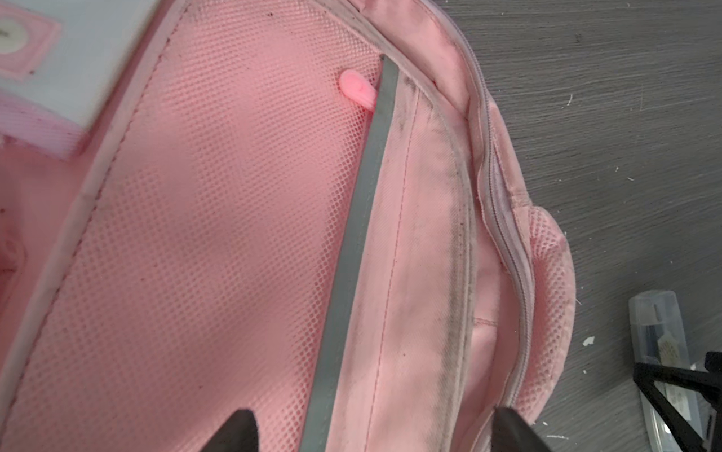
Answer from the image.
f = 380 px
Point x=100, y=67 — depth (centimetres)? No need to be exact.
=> 14
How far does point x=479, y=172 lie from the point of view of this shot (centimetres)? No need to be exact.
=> 22
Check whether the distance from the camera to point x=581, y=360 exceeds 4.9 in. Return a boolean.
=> true
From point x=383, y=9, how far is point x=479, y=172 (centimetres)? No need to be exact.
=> 11
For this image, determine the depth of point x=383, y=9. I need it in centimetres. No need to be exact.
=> 22
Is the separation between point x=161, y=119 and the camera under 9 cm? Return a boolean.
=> false
